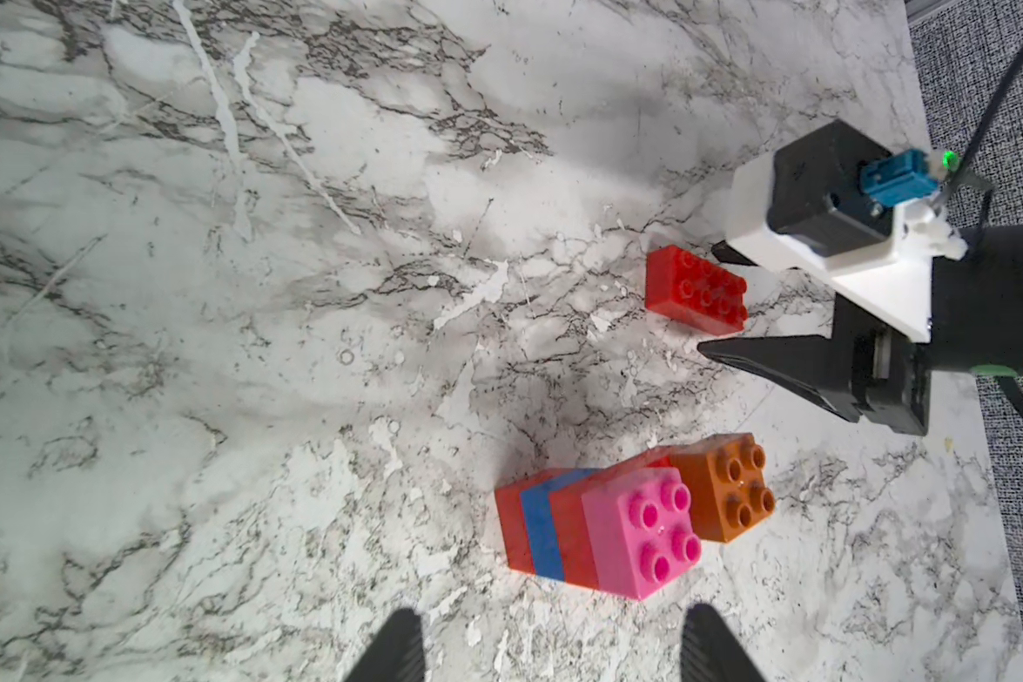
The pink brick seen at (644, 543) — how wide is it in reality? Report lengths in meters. 0.035 meters
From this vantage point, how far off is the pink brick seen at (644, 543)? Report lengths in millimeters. 187 millimeters
